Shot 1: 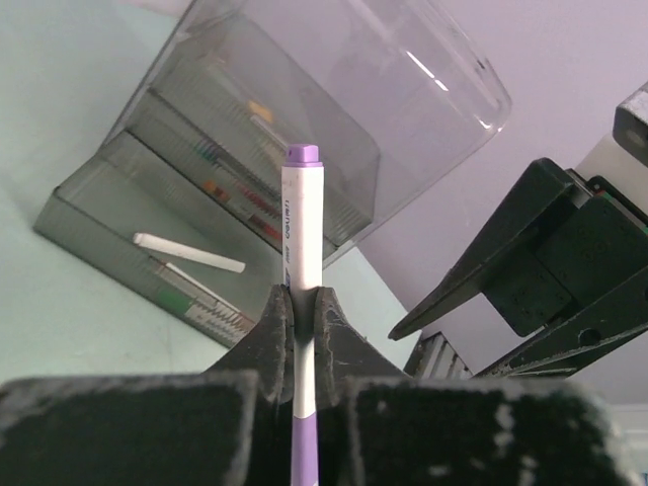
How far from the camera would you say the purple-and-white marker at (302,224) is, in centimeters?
13.5 centimeters

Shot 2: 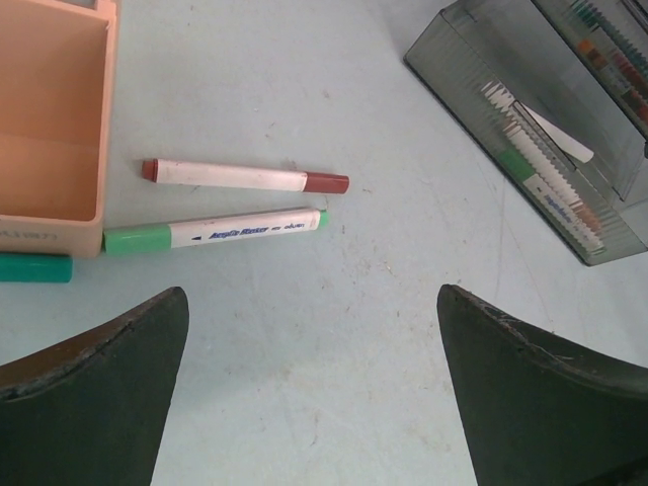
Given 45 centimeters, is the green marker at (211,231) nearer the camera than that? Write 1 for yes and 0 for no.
1

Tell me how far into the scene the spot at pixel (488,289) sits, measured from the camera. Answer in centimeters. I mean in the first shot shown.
27.4 centimeters

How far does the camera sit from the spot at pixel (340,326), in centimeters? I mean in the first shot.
10.4 centimeters

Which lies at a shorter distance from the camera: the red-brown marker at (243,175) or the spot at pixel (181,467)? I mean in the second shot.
the spot at pixel (181,467)

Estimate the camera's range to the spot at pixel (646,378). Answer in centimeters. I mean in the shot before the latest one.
67.4 centimeters

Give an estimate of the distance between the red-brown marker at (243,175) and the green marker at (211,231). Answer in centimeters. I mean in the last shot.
4.0 centimeters

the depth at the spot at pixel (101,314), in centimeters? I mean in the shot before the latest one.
34.9 centimeters

